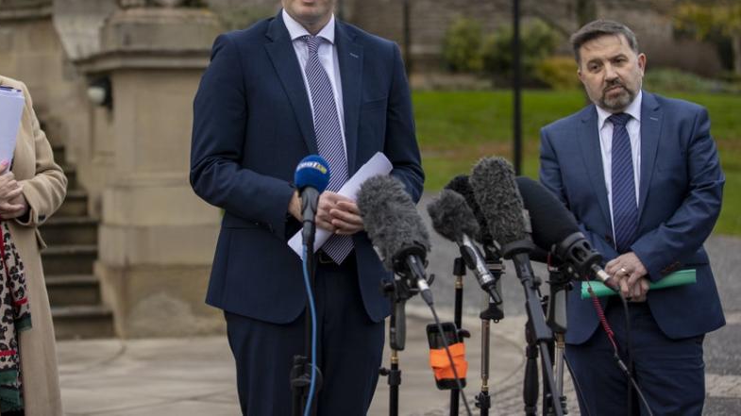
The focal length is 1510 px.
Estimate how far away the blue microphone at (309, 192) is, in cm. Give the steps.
Opposite edges: (324, 159), (304, 245)
Physical size across the line of sight ≈ 25.8 cm
Apparent size = √((324 − 304)² + (245 − 159)²) = 88 px
Depth = focal length × physical size ÷ apparent size = 1510 × 25.8 ÷ 88 = 442.7 cm
